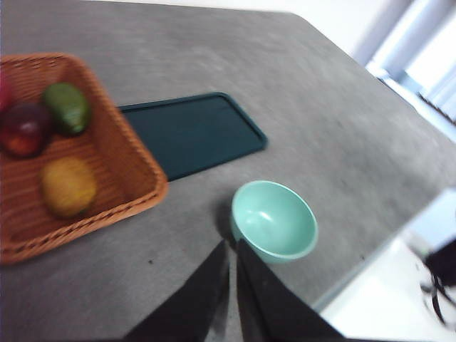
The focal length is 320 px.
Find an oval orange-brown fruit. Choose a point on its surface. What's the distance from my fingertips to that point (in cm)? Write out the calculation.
Where the fingertips would meet: pixel (235, 249), depth ≈ 12.3 cm
Oval orange-brown fruit: pixel (68, 187), depth ≈ 35.4 cm
Forward = object depth - fingertip depth = 35.4 - 12.3 = 23.1 cm
Right of the fingertips ≈ -18.1 cm
Down from the fingertips ≈ -1.3 cm
Distance = √(forward² + right² + down²) = √(23.1² + (-18.1)² + (-1.3)²) = 29.4 cm
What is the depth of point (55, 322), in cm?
31.1
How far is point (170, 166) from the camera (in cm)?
48.7
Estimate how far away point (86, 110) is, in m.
0.438
